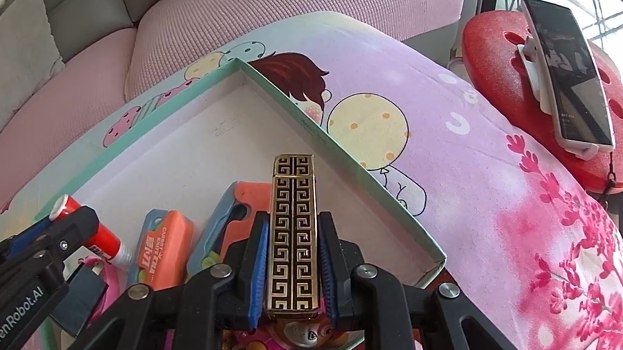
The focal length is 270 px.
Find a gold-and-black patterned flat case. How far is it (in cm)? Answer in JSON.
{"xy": [294, 234], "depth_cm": 10.4}
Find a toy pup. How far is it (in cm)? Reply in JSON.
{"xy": [285, 344], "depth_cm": 10.6}
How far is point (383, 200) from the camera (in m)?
0.142
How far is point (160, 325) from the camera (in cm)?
6.0
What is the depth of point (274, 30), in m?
0.328
